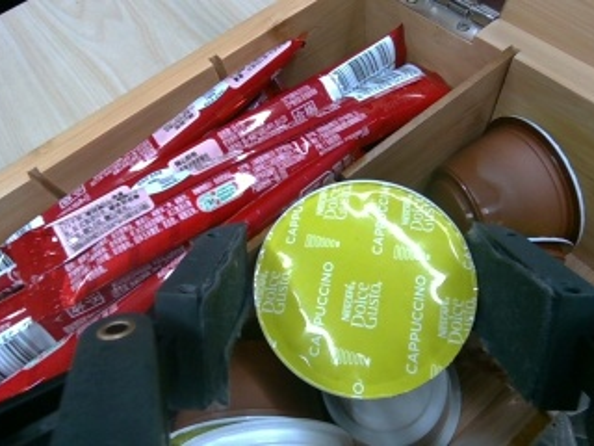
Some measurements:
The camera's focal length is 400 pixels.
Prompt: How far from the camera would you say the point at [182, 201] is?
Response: It's roughly 11.2 cm from the lens.

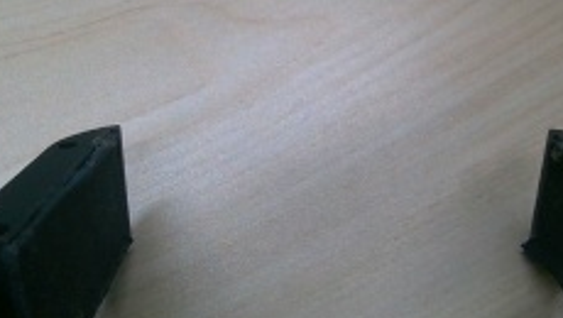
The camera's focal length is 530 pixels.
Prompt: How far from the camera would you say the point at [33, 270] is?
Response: It's roughly 6.4 cm from the lens.

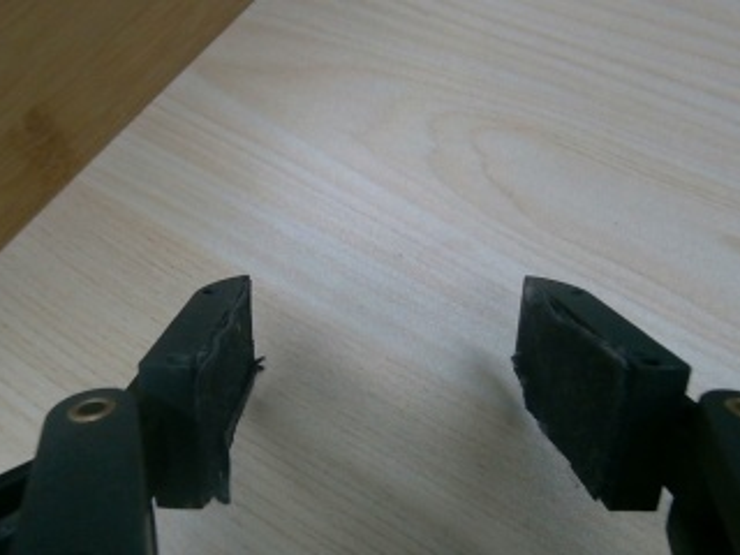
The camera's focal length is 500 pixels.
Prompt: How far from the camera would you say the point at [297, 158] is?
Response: It's roughly 13.9 cm from the lens.

